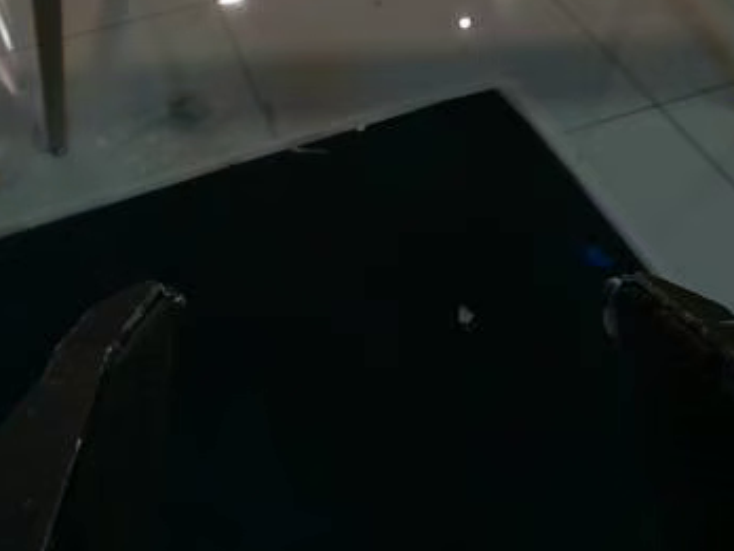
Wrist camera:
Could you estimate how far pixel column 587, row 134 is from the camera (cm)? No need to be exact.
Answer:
123 centimetres
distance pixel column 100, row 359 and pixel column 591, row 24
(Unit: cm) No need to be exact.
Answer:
142 centimetres
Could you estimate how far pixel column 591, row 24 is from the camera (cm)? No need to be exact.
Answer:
138 centimetres
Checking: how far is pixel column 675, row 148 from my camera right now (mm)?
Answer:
1201 millimetres
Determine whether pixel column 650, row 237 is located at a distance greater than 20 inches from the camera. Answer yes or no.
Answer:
Yes
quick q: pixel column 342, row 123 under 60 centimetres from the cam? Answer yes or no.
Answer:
No
